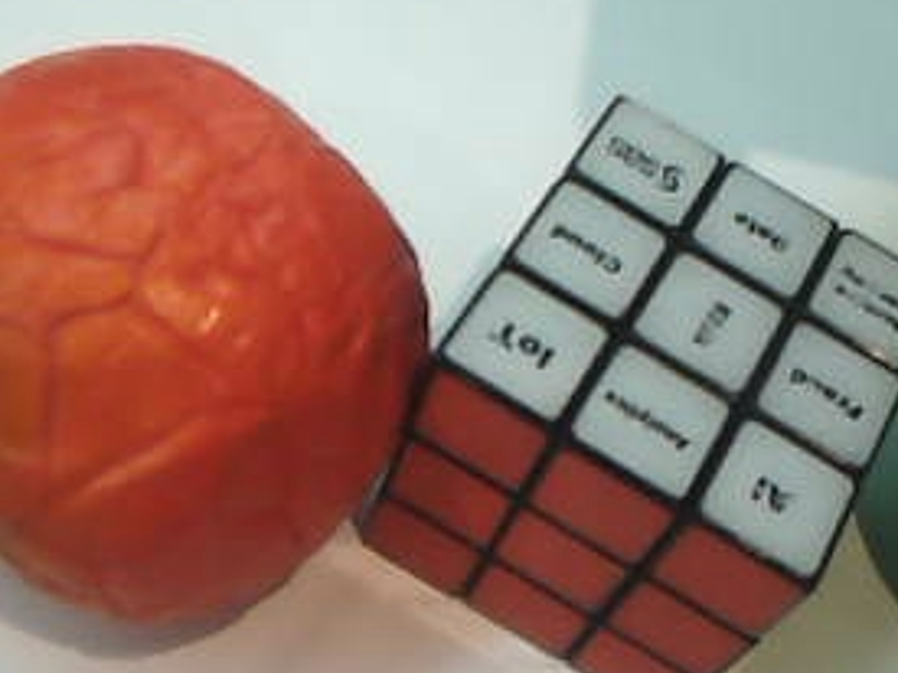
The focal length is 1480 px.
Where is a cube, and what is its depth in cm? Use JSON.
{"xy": [651, 413], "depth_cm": 19.2}
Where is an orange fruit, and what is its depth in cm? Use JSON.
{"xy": [135, 325], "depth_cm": 16.8}
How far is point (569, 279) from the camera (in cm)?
19.8
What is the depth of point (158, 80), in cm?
18.0
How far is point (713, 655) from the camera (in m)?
0.21
